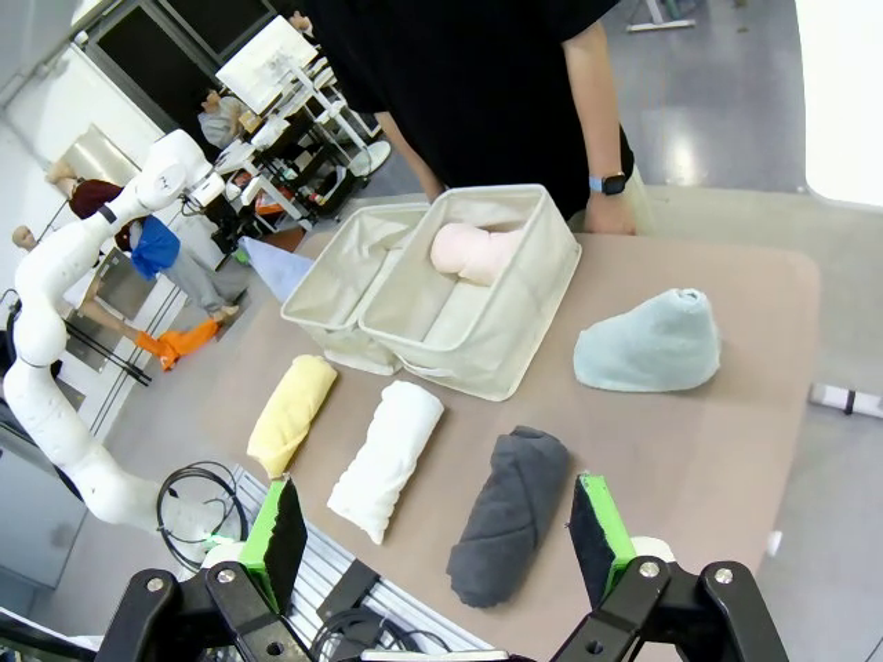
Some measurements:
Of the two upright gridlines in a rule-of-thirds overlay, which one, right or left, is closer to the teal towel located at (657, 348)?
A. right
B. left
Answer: A
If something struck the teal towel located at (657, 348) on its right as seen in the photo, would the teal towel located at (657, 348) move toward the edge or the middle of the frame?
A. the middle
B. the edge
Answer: A
